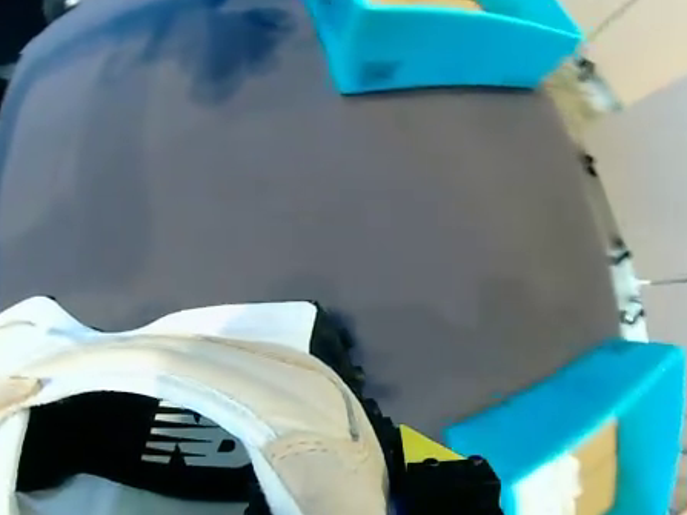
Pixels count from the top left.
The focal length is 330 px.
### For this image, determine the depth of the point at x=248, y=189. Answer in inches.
I'd say 12.9 inches.

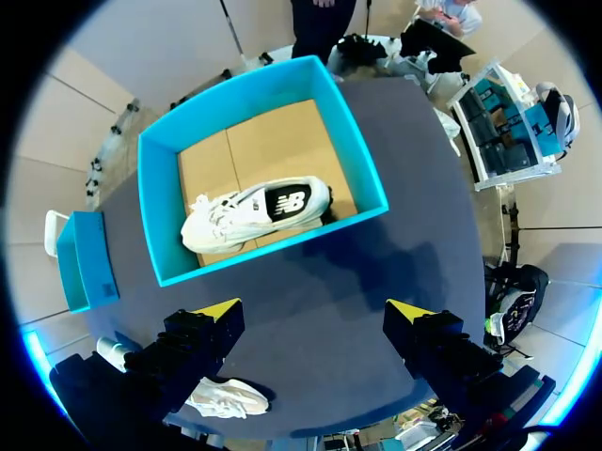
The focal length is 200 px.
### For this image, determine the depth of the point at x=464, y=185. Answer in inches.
I'd say 15.6 inches.

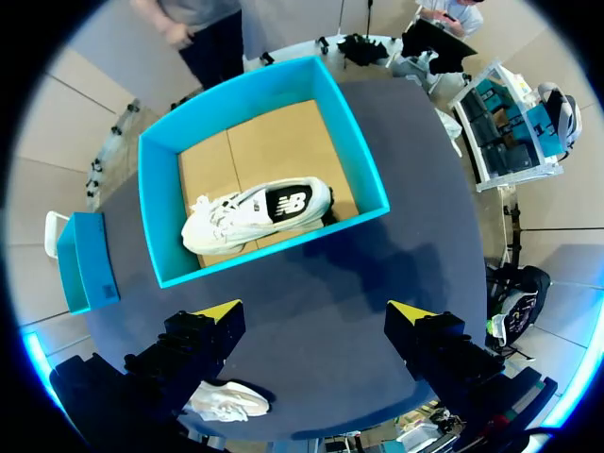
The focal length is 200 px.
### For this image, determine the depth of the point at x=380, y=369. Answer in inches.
I'd say 15.3 inches.

